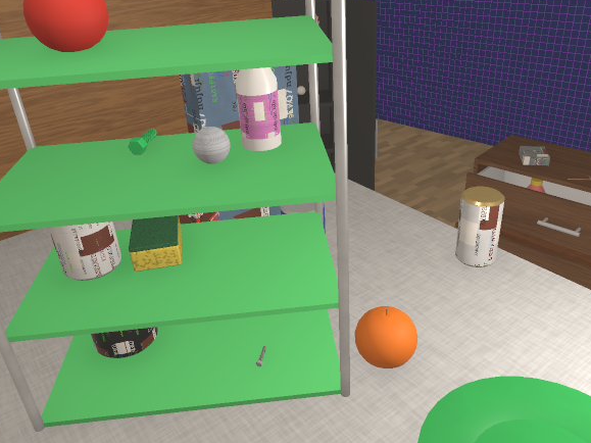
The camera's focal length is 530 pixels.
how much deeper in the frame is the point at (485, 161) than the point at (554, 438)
37 inches.
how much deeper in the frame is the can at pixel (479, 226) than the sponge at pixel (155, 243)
7 inches.
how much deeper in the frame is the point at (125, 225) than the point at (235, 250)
15 inches.
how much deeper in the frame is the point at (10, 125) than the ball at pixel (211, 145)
16 inches.
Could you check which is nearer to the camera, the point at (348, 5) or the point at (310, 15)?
The point at (310, 15).
